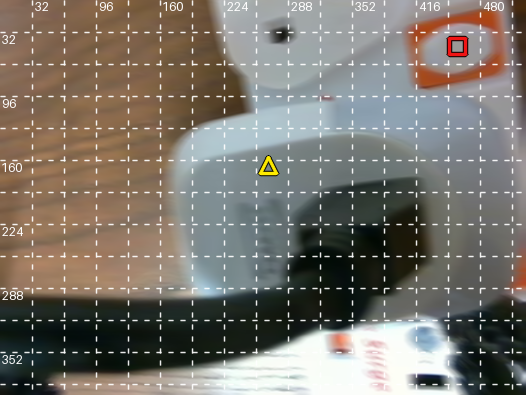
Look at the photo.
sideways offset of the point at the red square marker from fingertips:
Right by 5.3 centimeters
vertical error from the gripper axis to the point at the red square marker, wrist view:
Up by 6.2 centimeters
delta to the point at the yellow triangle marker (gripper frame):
Right by 0.7 centimeters, then up by 4.3 centimeters, then back by 0.3 centimeters
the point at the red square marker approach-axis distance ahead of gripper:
2.4 centimeters
